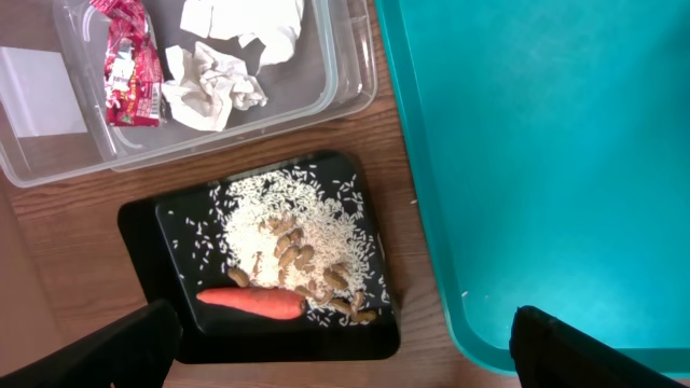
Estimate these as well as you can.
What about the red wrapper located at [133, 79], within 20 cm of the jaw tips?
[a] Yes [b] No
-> b
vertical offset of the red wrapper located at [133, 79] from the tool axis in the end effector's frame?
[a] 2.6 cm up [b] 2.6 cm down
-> a
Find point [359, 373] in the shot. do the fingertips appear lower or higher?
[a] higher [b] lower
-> a
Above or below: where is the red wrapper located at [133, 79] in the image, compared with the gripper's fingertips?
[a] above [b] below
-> a
